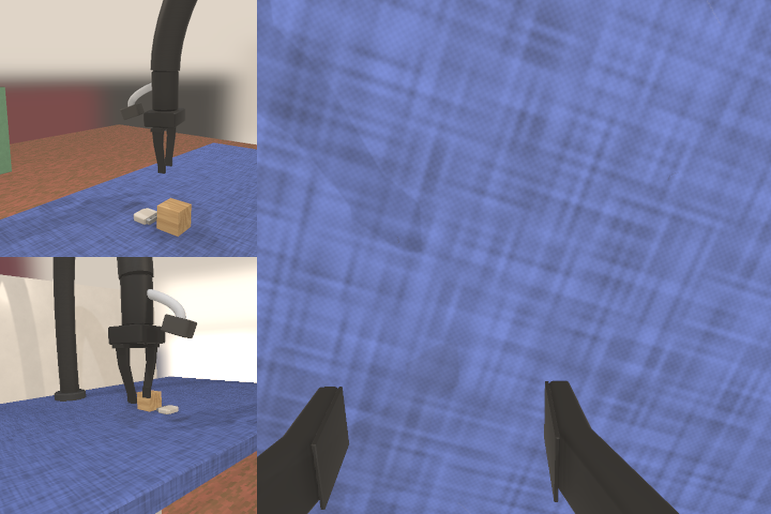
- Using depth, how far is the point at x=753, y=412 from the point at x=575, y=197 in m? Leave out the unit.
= 0.095
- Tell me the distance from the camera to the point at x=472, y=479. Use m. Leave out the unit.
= 0.180
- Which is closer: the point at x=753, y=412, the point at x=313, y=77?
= point at x=313, y=77
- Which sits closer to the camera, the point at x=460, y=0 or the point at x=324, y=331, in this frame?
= point at x=460, y=0
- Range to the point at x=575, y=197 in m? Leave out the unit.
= 0.151
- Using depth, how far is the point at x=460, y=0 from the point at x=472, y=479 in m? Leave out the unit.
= 0.145
